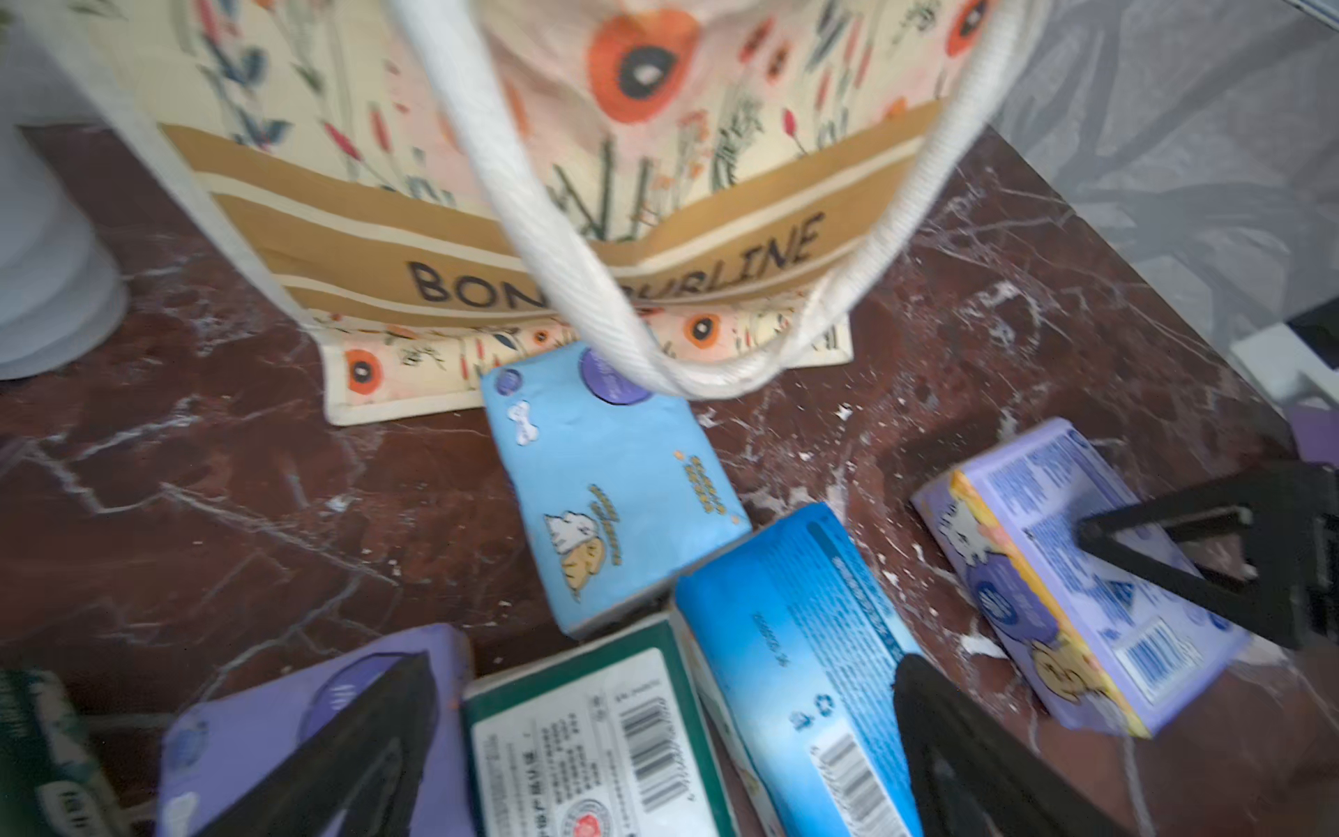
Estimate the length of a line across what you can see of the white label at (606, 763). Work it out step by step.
Physical span ≈ 7.7 cm
Endpoints: (482, 800), (686, 740)
Span in the image = √((686 − 482)² + (800 − 740)²) = 213 px
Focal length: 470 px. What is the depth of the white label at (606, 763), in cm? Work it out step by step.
Depth = focal length × physical span / span in the image = 470 × 7.7 / 213 = 17.0 cm
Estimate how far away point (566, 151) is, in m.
0.143
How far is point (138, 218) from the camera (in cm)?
33.2
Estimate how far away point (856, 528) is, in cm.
30.6
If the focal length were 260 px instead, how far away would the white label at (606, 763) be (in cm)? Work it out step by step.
Depth = focal length × physical span / span in the image = 260 × 7.7 / 213 = 9.4 cm
